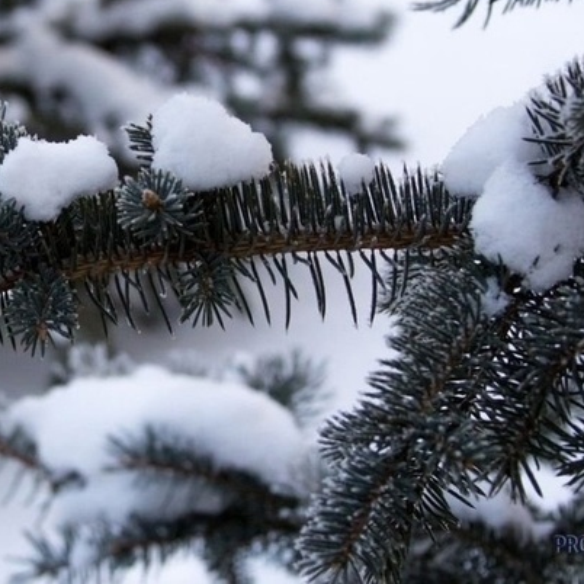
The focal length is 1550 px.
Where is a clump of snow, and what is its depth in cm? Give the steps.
Position in the image: (169, 414)
Endpoints: (9, 426), (302, 435)
Size in the image = √((302 - 9)² + (435 - 426)²) = 293 px
True size ≈ 15.0 cm
Depth = focal length · true size / size in the image = 1550 · 15.0 / 293 = 79.4 cm
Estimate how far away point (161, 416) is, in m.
0.789
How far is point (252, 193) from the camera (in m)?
0.574
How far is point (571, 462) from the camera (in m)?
0.557
